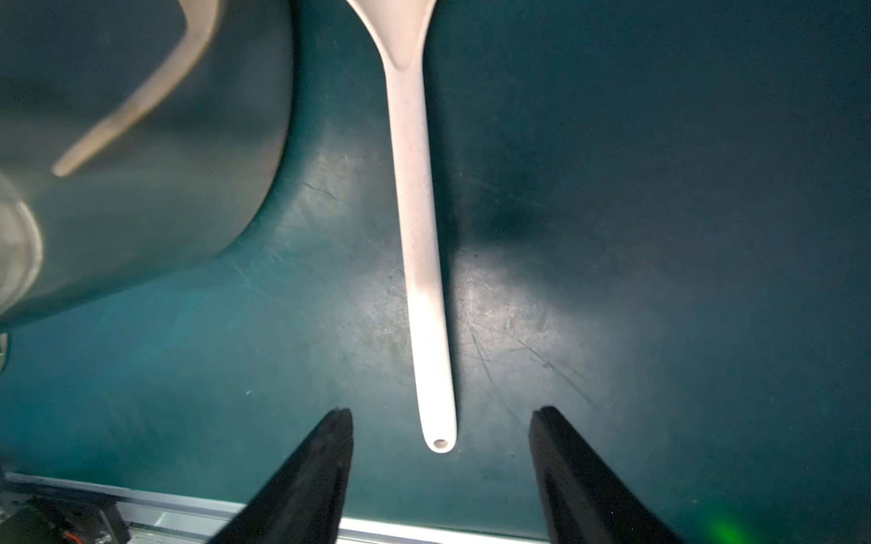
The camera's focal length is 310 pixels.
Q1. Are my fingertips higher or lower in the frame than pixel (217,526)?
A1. Higher

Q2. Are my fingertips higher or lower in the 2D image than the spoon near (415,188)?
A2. Lower

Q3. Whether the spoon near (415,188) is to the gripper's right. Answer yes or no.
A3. No

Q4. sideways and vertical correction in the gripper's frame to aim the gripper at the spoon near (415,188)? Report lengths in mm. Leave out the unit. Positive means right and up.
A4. [-10, 51]

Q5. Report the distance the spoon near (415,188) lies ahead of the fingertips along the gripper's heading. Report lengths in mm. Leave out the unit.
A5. 81

